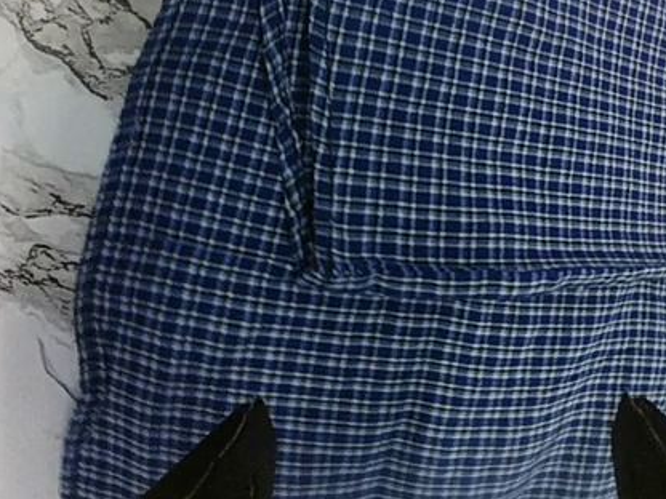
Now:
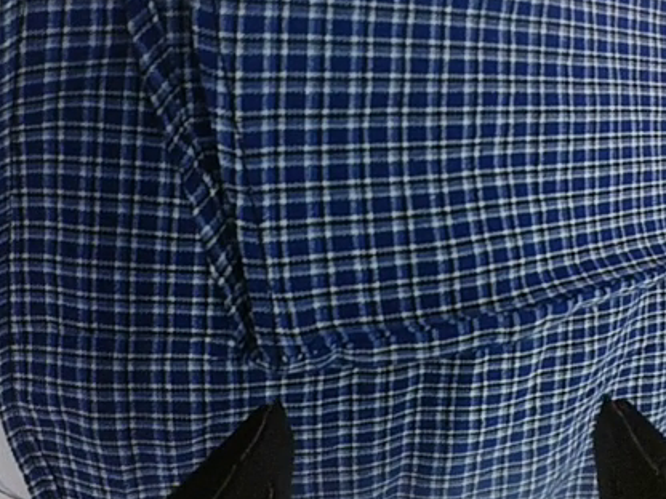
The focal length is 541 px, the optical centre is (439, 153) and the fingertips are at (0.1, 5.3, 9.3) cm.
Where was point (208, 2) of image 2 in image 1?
[324, 2]
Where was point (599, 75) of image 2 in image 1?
[601, 107]
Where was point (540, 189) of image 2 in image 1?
[545, 186]
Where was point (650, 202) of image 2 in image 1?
[636, 216]
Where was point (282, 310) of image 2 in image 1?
[339, 236]
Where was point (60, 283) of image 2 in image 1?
[160, 196]
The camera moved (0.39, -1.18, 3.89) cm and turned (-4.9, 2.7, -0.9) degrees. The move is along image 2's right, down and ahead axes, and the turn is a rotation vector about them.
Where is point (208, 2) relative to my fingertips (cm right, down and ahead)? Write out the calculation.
In image 1: (324, 2)
Lens distortion: too large to triangulate
Estimated depth ≈ 9.2 cm
Right of the camera ≈ -4.3 cm
Down from the camera ≈ -2.8 cm
Offset = (right, down, depth) - fingertips = (-4.3, -2.8, 9.2) - (0.1, 5.3, 9.3) = (-4.4, -8.1, -0.1) cm
Would the fingertips close on that exact spot? no
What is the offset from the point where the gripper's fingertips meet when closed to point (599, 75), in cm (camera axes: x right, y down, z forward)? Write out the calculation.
In image 1: (601, 107)
Lens distortion: small
Corrected for the turn = (601, 107) rotated by (4.9, -2.7, 0.9) degrees = (576, 63)
Disparity in x = 576 - 599 = -23 px
Pixels from centre = 576 - 439 = 137 px
Depth = (focal length * move right - pixels from centre * move ahead) / disparity = (541 * 0.39 - 137 * 3.89) / (-23) = (210.99 - 532.93) / (-23) = -321.94 / (-23) = 14.0 cm
Right of the camera ≈ 4.3 cm
Down from the camera ≈ -2.1 cm
Offset = (right, down, depth) - fingertips = (4.3, -2.1, 14.0) - (0.1, 5.3, 9.3) = (4.2, -7.4, 4.7) cm
Would the fingertips close on that exact spot? no
